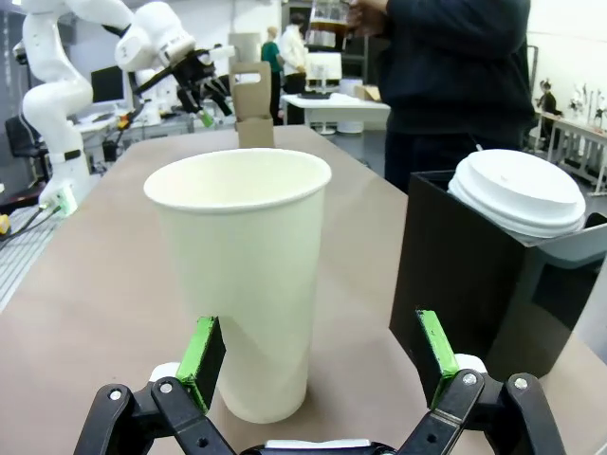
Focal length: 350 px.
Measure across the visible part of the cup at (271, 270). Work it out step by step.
True span ≈ 14.0 cm
Endpoints: (226, 150), (308, 368)
Apparent span = √((308 − 226)² + (368 − 150)²) = 233 px
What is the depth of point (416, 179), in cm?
22.0
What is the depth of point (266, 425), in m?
0.21
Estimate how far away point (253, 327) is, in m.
0.16
